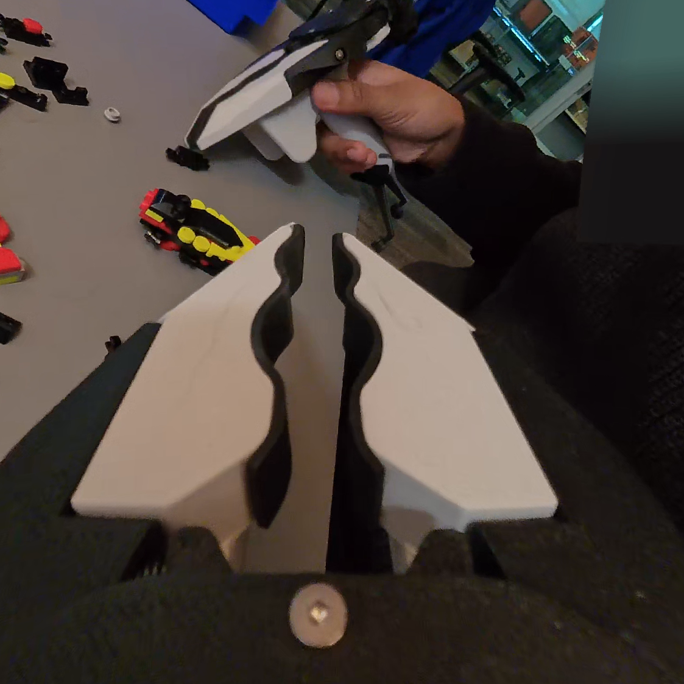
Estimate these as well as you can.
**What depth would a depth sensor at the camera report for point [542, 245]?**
0.313 m.

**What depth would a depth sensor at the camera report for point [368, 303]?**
0.103 m.

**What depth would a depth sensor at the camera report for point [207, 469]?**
0.071 m.

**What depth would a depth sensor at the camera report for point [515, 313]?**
0.298 m.

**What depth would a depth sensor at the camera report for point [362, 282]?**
0.108 m.

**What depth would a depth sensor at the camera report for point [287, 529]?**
0.207 m.

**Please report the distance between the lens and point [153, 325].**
0.094 m.

